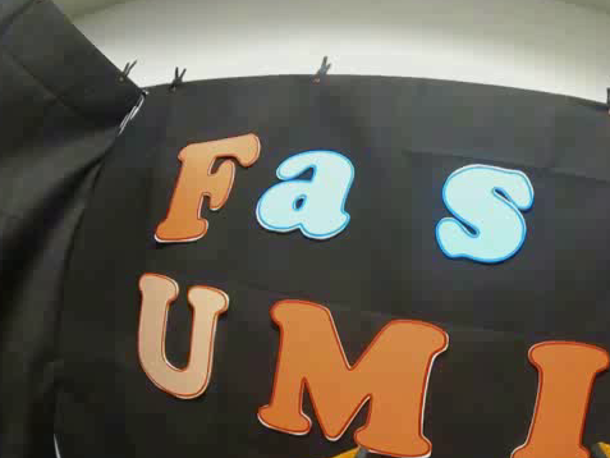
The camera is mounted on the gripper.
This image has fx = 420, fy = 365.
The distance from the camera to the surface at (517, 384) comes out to 0.659 m.
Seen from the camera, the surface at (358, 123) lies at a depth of 1.073 m.
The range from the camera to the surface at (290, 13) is 1.689 m.
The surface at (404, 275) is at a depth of 0.834 m.
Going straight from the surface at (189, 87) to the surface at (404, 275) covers 1.133 m.
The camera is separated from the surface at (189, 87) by 1.434 m.
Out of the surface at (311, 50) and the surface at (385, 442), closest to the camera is the surface at (385, 442).
